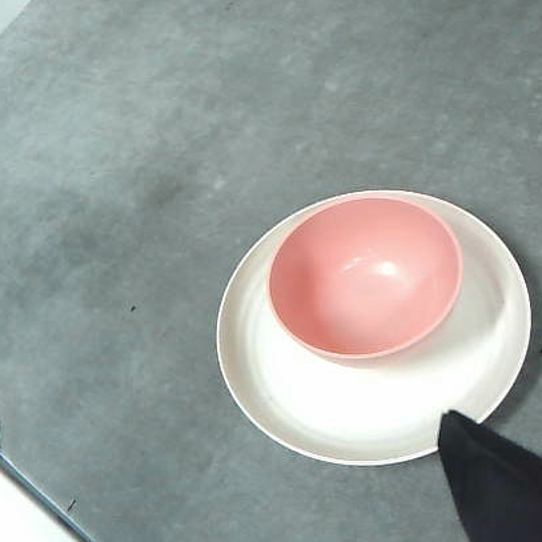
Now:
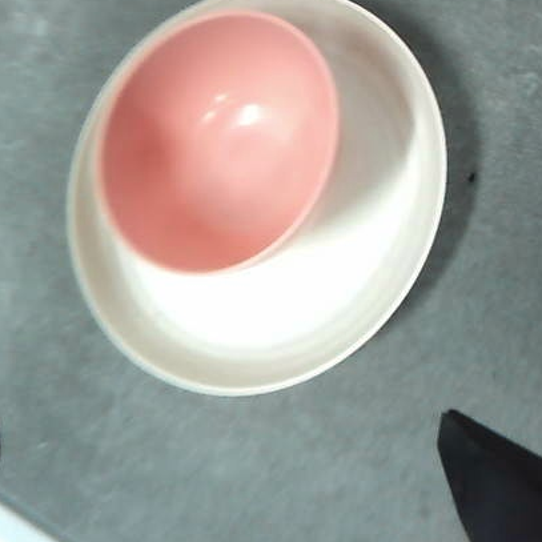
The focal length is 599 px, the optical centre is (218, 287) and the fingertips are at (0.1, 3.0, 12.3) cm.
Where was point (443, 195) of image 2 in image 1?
[525, 353]
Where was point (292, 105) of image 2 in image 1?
[421, 268]
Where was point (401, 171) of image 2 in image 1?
[489, 334]
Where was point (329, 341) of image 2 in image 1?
[417, 442]
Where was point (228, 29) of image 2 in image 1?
[384, 208]
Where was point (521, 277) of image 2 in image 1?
out of view
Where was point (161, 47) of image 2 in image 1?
[335, 207]
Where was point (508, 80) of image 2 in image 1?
out of view
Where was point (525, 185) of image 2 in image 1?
out of view
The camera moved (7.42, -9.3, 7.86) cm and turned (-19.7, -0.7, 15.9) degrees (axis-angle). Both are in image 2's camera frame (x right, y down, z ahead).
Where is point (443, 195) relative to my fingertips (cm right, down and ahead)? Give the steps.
Same point in image 1: (525, 353)
Lens distortion: small
Corrected for the turn = (525, 353) rotated by (19.7, 0.7, -15.9) degrees = (526, 52)
Parallax in y = 52 - 195 = -143 px
Pixels from centre = 52 - 287 = -235 px
Depth = (focal length * move down - pixels from centre * move ahead) / parallax = (599 * (-9.3) - (-235) * 7.86) / (-143) = (-5570.7 - (-1847.1)) / (-143) = -3723.6 / (-143) = 26.0 cm
Right of the camera = (x - centre x) * depth / focal length = (443 - 218) * 26.0 / 599 = 9.8 cm
Down from the camera = (y - centre y) * depth / focal length = (195 - 287) * 26.0 / 599 = -4.0 cm
Offset = (right, down, depth) - fingertips = (9.8, -4.0, 26.0) - (0.1, 3.0, 12.3) = (9.7, -7.0, 13.7) cm
Between the fingers? no
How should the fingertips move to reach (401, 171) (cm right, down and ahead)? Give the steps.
Same point in image 1: (489, 334)
Lens distortion: small
Corrected for the turn = (489, 334) rotated by (19.7, 0.7, -15.9) degrees = (486, 43)
Parallax in y = 43 - 171 = -128 px
Pixels from centre = 43 - 287 = -244 px
Depth = (focal length * move down - pixels from centre * move ahead) / parallax = (599 * (-9.3) - (-244) * 7.86) / (-128) = (-5570.7 - (-1917.84)) / (-128) = -3652.86 / (-128) = 28.5 cm
Right of the camera = (x - centre x) * depth / focal length = (401 - 218) * 28.5 / 599 = 8.7 cm
Down from the camera = (y - centre y) * depth / focal length = (171 - 287) * 28.5 / 599 = -5.5 cm
Offset = (right, down, depth) - fingertips = (8.7, -5.5, 28.5) - (0.1, 3.0, 12.3) = (8.6, -8.5, 16.2) cm
Between the fingers? no
